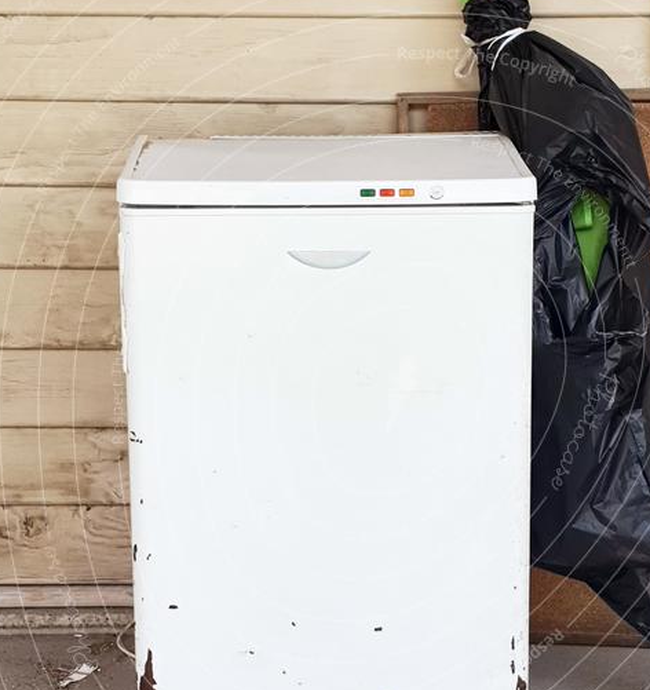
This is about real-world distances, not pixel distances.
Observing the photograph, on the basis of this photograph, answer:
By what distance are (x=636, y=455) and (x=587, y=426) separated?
0.09m

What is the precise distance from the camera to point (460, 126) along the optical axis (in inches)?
106

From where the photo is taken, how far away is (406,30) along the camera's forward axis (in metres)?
2.70

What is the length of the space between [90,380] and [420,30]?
878mm

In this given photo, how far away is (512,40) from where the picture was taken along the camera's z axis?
2533 mm

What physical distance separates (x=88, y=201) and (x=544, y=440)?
955 millimetres

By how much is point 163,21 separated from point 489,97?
60 cm

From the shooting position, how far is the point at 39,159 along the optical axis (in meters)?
2.75

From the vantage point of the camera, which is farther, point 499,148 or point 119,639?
point 119,639

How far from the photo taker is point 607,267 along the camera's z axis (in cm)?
239

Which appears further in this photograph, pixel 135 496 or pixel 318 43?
pixel 318 43

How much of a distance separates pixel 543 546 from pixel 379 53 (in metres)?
0.93

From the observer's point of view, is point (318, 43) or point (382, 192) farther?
point (318, 43)

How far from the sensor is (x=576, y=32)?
2684 millimetres

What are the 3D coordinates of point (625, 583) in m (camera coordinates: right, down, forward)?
(0.49, 0.39, 2.42)

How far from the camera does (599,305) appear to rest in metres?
2.39

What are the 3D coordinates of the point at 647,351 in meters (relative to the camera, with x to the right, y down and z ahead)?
(0.52, 0.01, 2.42)

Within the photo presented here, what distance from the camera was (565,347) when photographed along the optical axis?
2.38m

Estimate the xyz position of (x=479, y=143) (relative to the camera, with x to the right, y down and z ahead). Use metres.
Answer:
(0.25, -0.32, 2.41)

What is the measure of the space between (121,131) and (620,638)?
4.27 feet

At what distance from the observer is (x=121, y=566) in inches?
113
